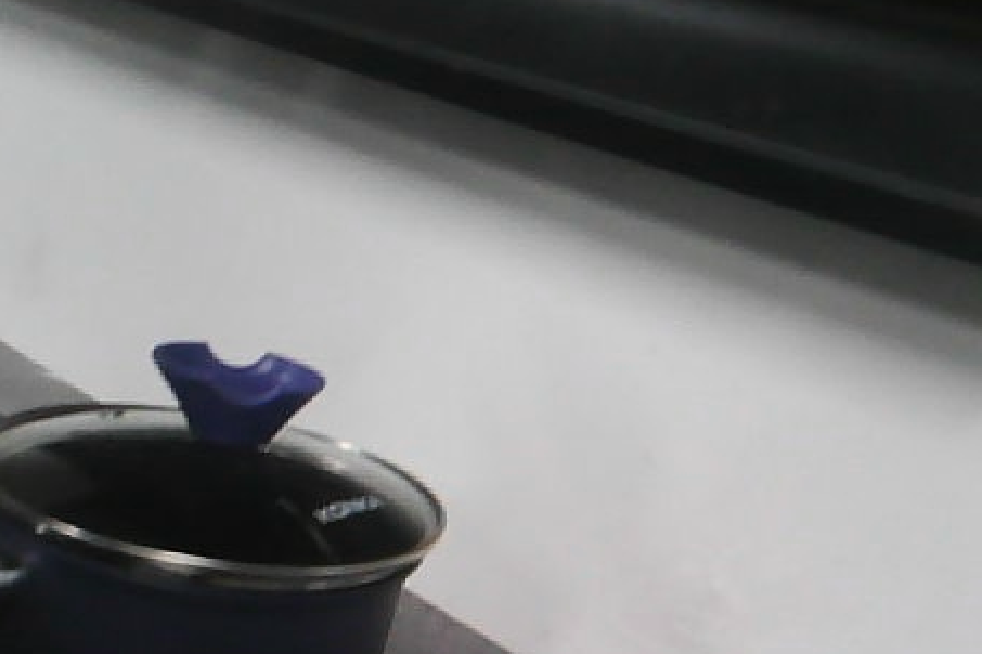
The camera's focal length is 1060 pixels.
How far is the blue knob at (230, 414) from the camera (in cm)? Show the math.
Real size ≈ 3.1 cm
Opposite edges: (226, 446), (239, 364)
Apparent size = sqrt((239 - 226)^2 + (446 - 364)^2) = 83 px
Depth = focal length * real size / apparent size = 1060 * 3.1 / 83 = 39.6 cm
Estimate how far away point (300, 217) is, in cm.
71.2
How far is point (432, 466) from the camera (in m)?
0.677
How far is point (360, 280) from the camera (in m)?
0.689
